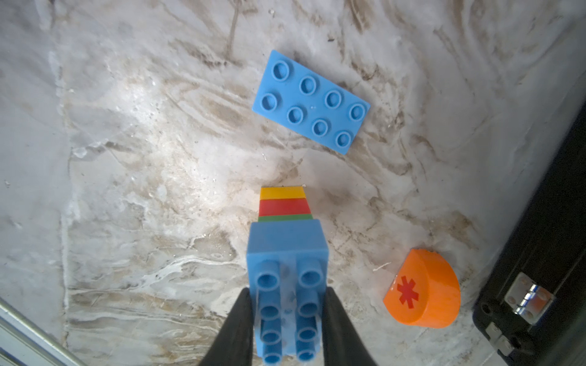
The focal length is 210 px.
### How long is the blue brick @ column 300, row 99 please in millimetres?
I'd say 63mm.

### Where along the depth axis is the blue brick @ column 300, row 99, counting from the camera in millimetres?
117mm from the camera.

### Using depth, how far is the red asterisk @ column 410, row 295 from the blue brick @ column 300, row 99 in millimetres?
My estimate is 180mm.

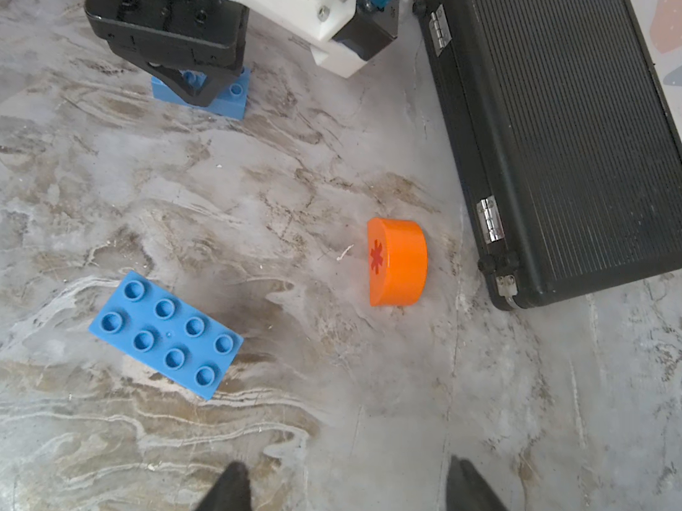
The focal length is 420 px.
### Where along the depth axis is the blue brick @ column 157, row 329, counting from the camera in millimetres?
200mm from the camera.

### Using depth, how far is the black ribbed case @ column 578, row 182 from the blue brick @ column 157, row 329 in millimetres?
My estimate is 315mm.

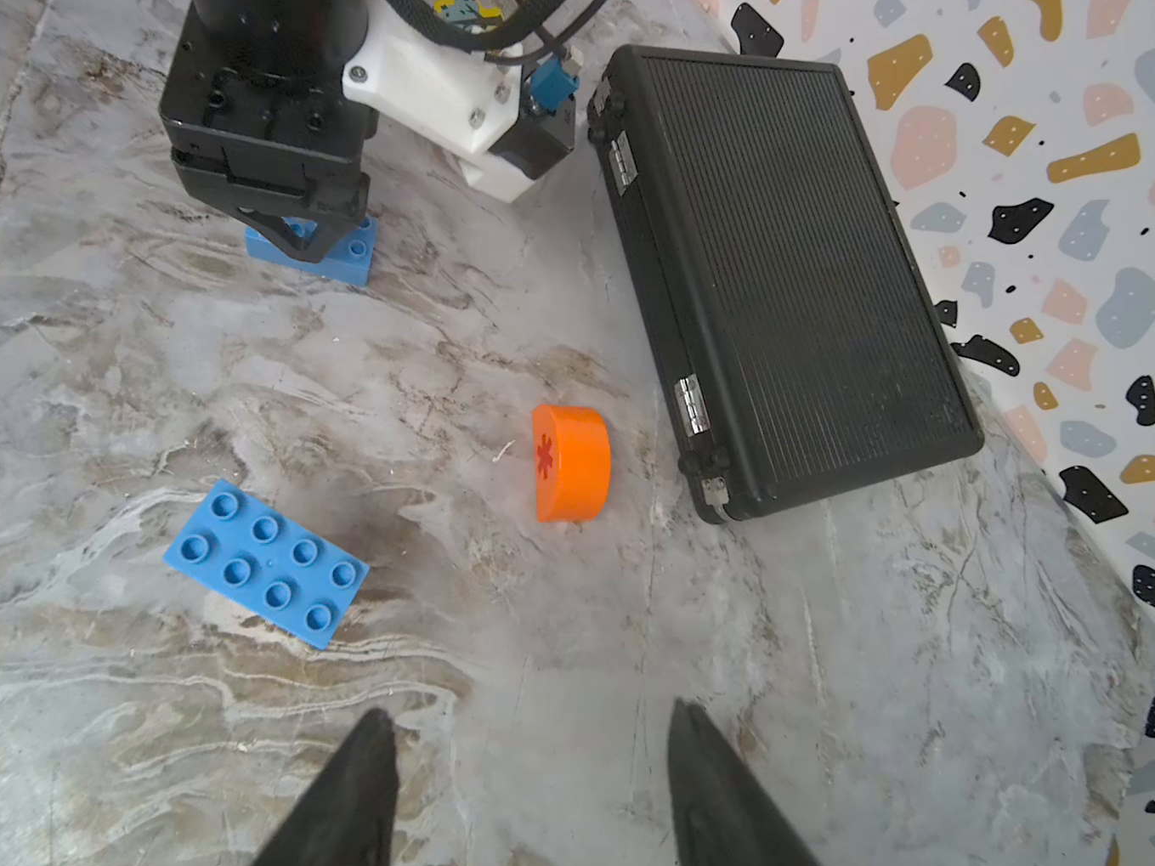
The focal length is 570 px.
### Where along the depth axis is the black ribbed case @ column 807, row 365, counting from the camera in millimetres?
353mm from the camera.

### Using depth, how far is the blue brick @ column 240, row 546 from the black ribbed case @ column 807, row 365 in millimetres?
My estimate is 318mm.

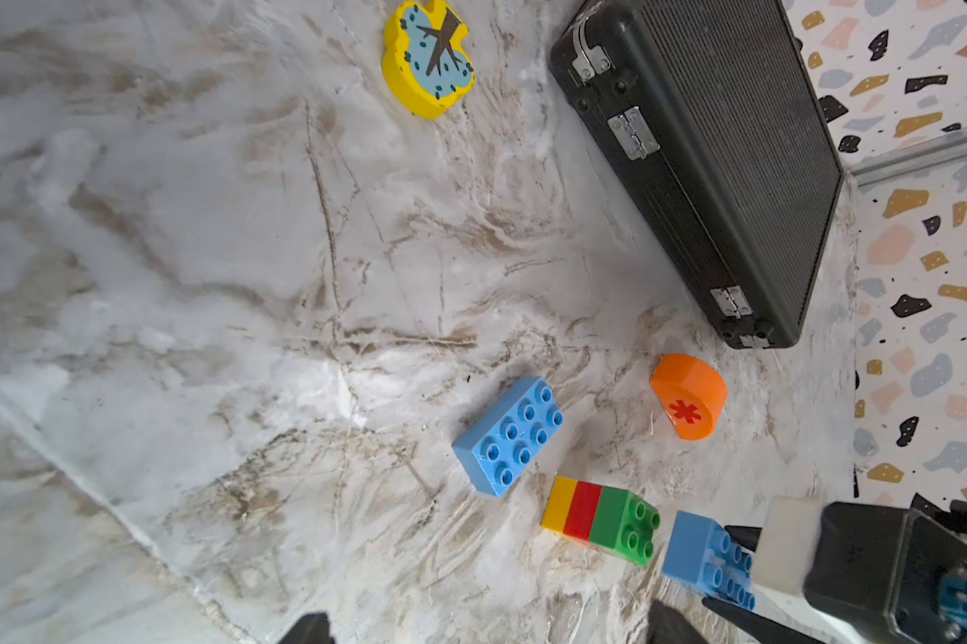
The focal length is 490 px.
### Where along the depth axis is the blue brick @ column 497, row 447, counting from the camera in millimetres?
258mm from the camera.

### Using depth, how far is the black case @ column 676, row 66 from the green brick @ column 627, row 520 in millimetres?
My estimate is 262mm.

